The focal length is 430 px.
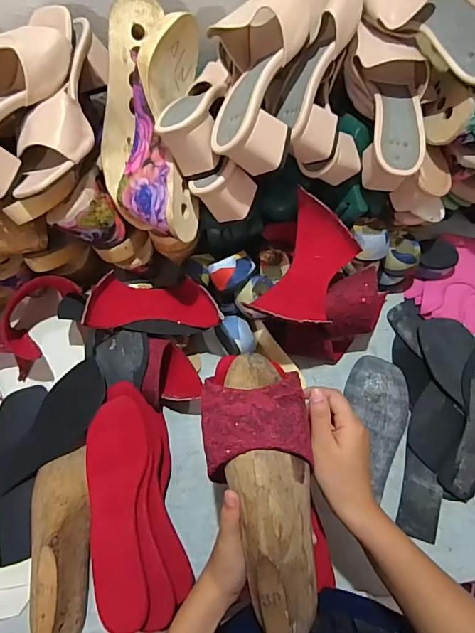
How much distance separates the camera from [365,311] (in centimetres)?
53.7

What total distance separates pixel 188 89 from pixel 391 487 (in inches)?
21.54

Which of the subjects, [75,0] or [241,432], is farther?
[75,0]

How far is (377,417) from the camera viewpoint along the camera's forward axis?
22.35 inches

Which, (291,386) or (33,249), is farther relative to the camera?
(33,249)

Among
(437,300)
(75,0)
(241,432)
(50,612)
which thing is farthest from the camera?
(437,300)

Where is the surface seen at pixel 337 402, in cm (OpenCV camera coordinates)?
(9.5, 8.2, 41.3)

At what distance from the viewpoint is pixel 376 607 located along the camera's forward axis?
0.43 m

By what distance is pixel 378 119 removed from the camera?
487 millimetres

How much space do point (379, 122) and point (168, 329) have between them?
0.35 metres

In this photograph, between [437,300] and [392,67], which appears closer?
[392,67]

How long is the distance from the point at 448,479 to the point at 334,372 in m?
0.18

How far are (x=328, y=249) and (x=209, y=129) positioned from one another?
0.671 feet

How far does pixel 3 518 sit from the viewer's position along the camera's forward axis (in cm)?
53.3

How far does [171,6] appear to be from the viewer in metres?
0.53

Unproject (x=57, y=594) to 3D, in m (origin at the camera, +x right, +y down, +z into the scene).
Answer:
(-0.186, 0.287, 0.446)

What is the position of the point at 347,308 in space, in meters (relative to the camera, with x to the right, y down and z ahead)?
(0.134, -0.010, 0.530)

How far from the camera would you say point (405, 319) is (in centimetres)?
61.5

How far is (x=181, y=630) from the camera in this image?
35.7 cm

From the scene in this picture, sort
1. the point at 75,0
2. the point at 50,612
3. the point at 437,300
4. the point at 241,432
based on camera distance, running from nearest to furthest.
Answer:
the point at 241,432 → the point at 50,612 → the point at 75,0 → the point at 437,300

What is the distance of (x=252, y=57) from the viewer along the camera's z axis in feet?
1.67

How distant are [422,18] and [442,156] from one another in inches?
5.93

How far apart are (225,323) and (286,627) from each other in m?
0.34
